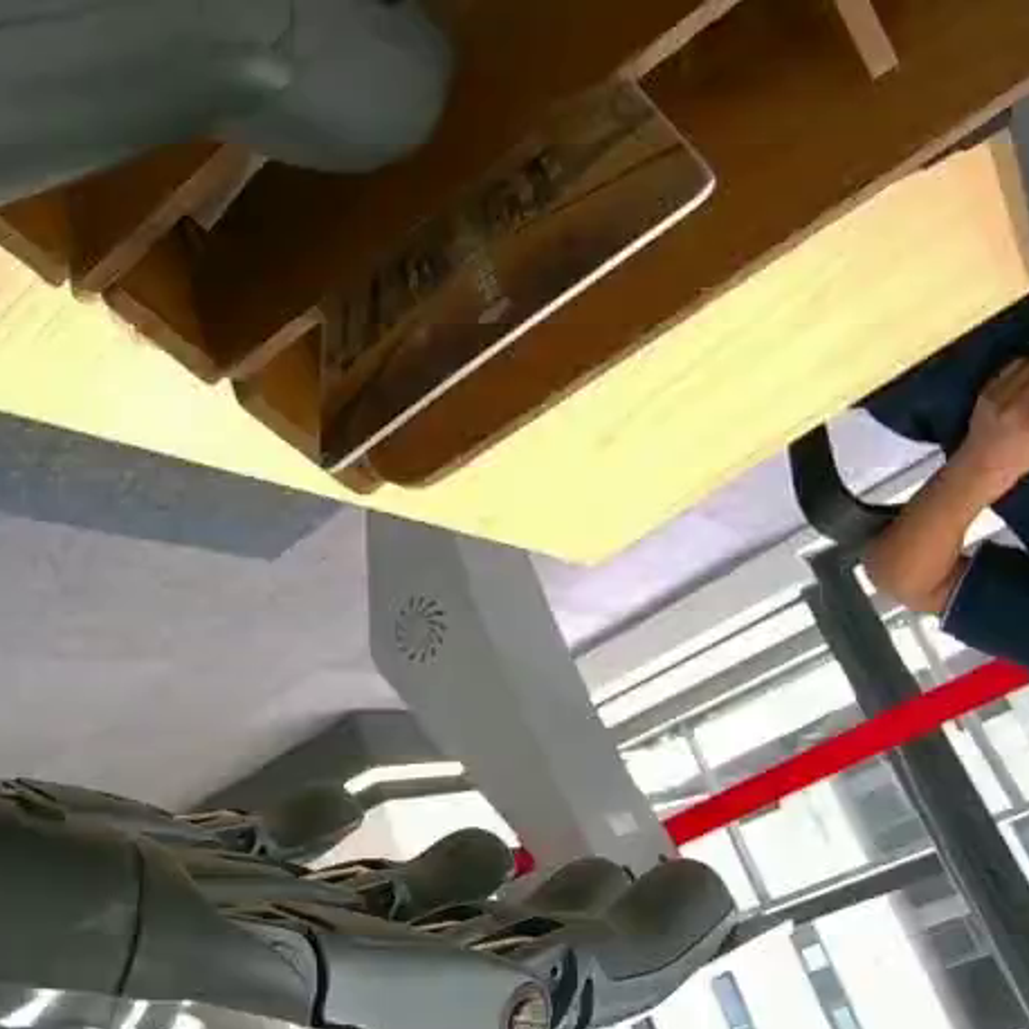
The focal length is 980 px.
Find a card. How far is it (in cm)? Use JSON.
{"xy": [506, 248], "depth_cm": 11.7}
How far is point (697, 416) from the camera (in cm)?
48.8
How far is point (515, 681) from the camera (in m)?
1.333
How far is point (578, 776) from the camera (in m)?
1.266
